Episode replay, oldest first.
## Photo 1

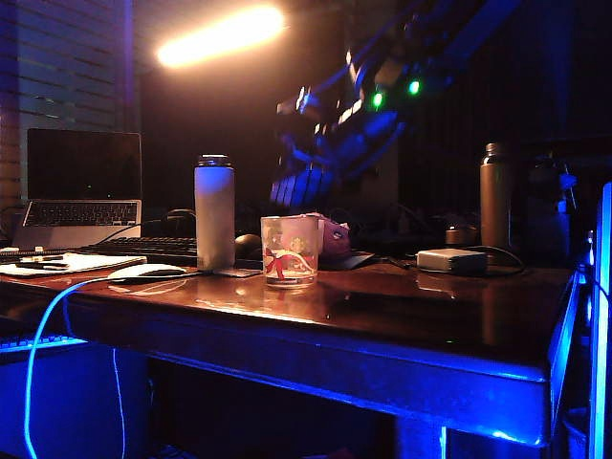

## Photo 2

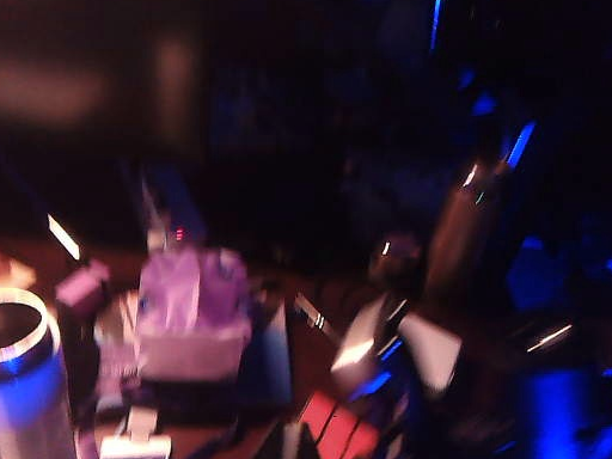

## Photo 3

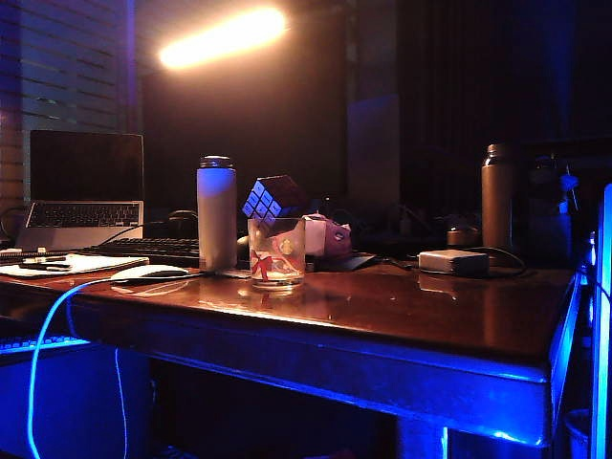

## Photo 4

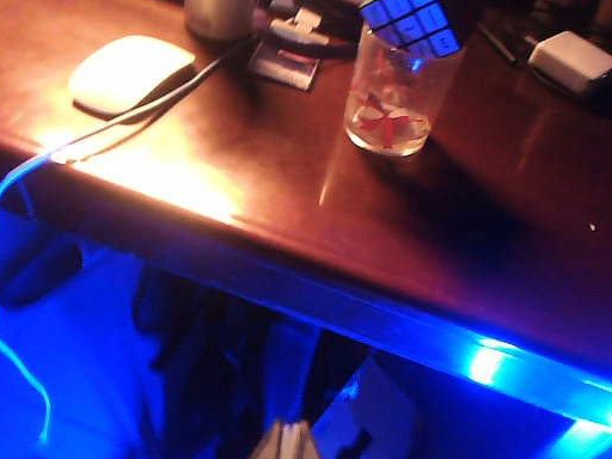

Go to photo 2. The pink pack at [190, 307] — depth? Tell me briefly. Its depth is about 54.5 cm.
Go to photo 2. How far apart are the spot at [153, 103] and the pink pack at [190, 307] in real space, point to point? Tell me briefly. Estimated: 23.5 cm.
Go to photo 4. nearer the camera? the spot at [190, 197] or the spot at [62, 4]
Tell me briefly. Looks like the spot at [190, 197].
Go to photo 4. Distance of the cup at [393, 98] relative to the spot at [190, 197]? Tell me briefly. About 16.8 cm, straight-line.
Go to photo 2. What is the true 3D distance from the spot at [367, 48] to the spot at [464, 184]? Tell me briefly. About 45.3 cm apart.
